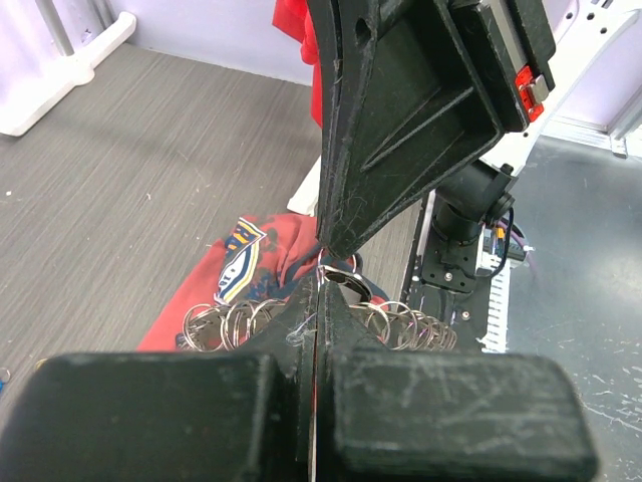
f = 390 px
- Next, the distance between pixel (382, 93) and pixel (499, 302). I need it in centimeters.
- 44.8 centimeters
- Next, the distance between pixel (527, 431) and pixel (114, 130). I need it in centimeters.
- 75.5 centimeters
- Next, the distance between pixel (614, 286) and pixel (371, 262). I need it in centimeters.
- 32.9 centimeters
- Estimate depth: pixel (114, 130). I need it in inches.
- 26.0 inches
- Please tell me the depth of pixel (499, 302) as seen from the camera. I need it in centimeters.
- 50.9 centimeters
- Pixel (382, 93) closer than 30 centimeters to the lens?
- yes
